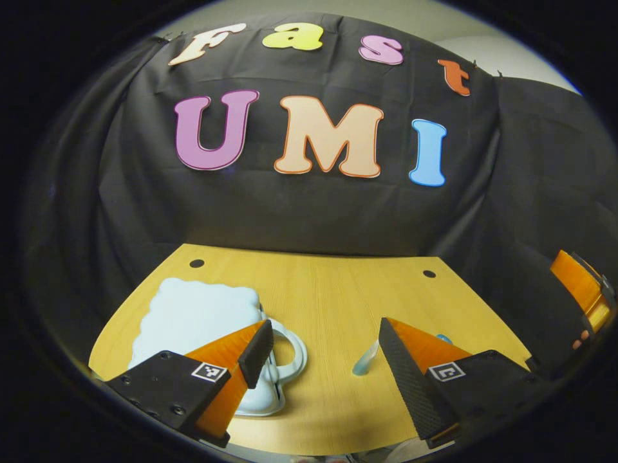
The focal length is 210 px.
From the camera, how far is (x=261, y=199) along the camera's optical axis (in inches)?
25.16

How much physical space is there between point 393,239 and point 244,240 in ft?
1.776

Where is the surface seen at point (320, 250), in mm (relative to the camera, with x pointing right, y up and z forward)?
(40, -77, 736)

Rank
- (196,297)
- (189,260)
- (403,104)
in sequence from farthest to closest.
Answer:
1. (189,260)
2. (403,104)
3. (196,297)

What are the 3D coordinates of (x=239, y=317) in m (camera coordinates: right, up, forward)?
(-0.109, -0.147, 0.275)

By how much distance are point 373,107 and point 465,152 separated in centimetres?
41.1

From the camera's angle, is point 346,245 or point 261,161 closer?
point 261,161

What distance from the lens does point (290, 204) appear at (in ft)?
2.127

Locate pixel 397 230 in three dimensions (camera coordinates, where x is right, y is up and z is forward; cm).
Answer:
(32.1, 0.5, 69.9)

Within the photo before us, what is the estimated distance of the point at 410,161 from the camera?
58.8 centimetres

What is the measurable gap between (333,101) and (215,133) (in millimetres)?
368

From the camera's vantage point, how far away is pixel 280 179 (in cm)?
60.7

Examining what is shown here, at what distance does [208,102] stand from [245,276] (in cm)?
62.8

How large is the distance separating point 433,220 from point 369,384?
2.208 ft

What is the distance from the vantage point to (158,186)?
1.946 ft

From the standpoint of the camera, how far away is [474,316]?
41.0 cm

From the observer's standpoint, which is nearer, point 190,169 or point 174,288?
point 174,288

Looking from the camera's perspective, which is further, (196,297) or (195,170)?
(195,170)

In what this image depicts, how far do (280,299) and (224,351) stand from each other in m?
0.427

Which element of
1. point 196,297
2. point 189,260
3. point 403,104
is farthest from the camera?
point 189,260

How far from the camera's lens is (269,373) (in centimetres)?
21.4

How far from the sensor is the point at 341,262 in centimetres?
70.9

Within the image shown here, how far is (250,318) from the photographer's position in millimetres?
280
